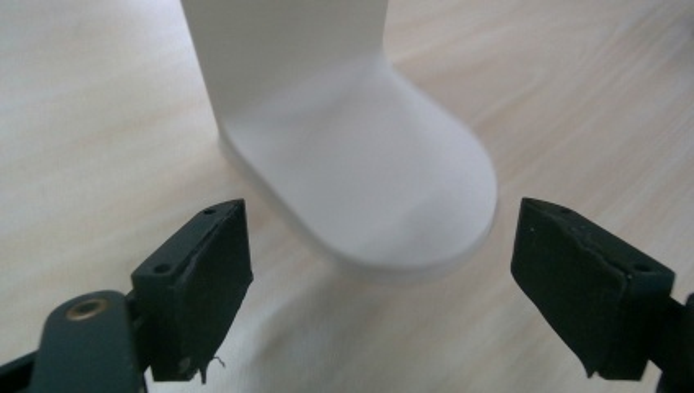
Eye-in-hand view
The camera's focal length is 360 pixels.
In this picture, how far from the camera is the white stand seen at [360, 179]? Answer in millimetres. roughly 171 millimetres
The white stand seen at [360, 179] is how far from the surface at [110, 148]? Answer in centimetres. roughly 13.4 centimetres
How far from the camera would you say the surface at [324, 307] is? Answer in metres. roughly 0.145 metres
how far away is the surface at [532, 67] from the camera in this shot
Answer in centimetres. roughly 25.3 centimetres
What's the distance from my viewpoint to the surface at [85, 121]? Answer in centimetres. roughly 19.7 centimetres
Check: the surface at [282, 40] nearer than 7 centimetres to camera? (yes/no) no
